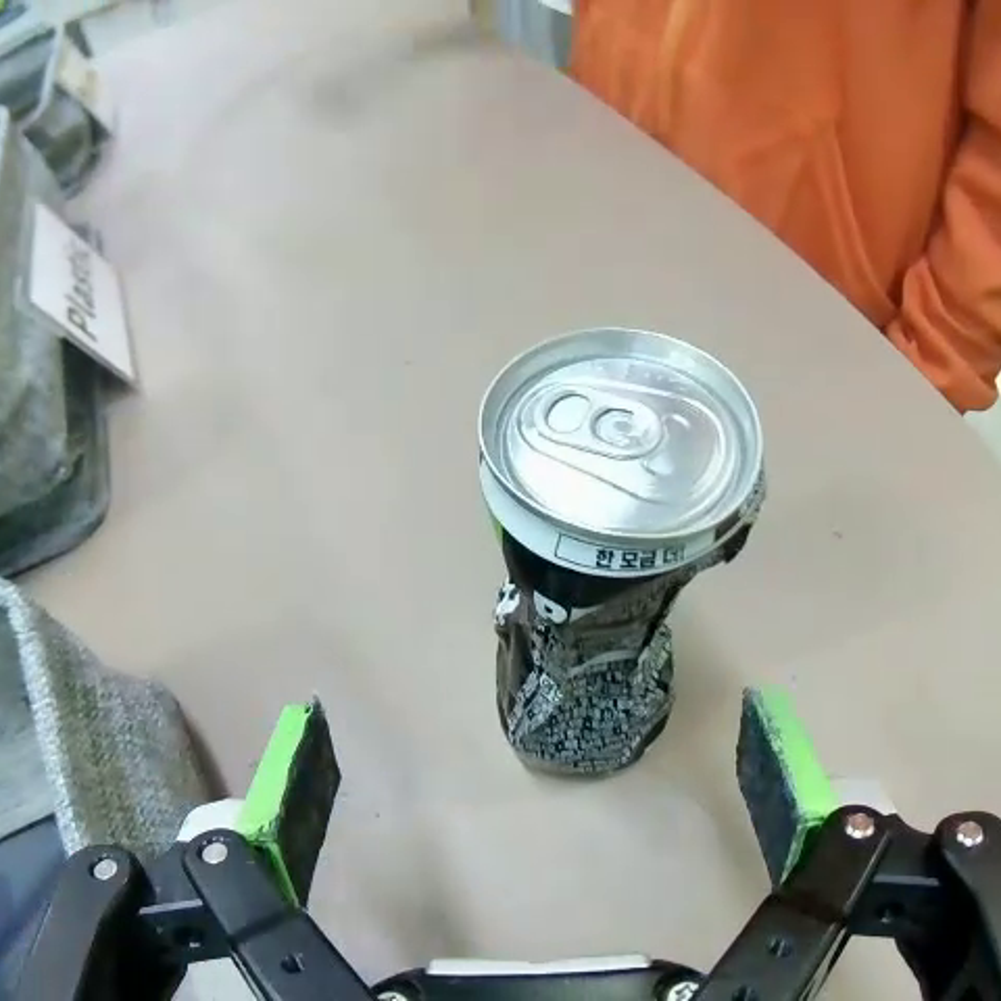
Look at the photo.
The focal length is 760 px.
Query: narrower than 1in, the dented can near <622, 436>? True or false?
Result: False
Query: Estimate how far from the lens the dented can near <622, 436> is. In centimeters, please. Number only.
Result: 14.0
